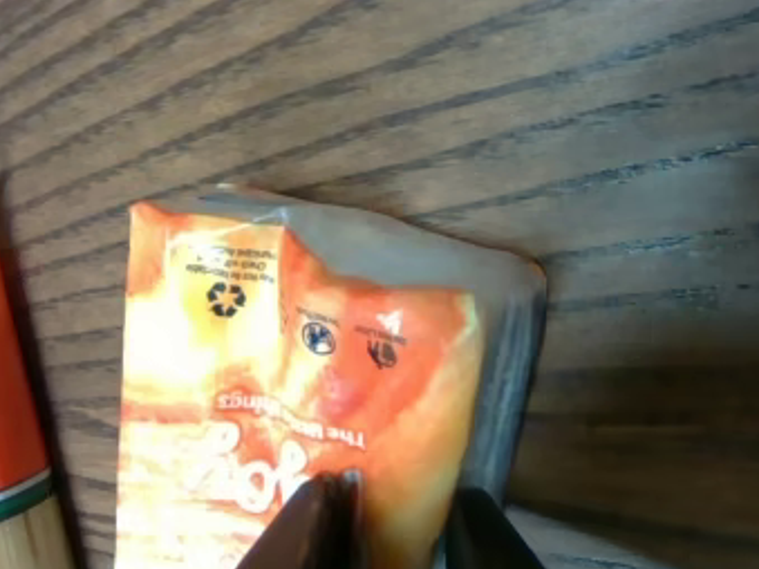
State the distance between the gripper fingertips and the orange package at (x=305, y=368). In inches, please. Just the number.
1
